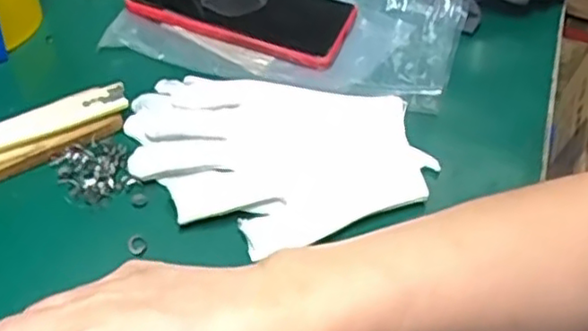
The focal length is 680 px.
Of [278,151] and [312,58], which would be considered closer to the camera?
[278,151]

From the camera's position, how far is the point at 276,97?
43.0 centimetres

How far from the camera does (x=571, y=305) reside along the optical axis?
0.308 meters

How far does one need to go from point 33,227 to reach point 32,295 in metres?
0.043

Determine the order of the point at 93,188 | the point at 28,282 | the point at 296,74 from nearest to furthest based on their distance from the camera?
the point at 28,282, the point at 93,188, the point at 296,74

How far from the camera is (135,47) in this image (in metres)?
0.479

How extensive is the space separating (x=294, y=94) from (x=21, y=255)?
18.8 cm

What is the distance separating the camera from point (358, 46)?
50.2 centimetres

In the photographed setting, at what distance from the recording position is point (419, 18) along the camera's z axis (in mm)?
516

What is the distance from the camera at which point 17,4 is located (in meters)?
0.480

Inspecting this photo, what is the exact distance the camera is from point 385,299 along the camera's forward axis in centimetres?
29.1

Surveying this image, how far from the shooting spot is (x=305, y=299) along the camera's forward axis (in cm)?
28.4

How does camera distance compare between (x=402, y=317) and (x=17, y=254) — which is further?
(x=17, y=254)

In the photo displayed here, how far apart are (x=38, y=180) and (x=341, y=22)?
0.792ft

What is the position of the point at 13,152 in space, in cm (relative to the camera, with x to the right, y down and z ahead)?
(-16.4, -0.7, 39.3)

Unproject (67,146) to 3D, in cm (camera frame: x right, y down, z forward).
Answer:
(-13.7, -1.1, 40.7)

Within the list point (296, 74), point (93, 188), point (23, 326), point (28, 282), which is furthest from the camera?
point (296, 74)

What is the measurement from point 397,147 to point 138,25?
8.48 inches

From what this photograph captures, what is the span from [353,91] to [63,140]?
188 millimetres

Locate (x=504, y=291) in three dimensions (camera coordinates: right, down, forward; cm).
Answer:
(9.2, 5.5, 30.0)

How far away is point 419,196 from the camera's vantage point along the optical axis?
1.303ft

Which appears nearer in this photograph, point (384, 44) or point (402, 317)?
point (402, 317)

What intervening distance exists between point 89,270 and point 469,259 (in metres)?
0.199
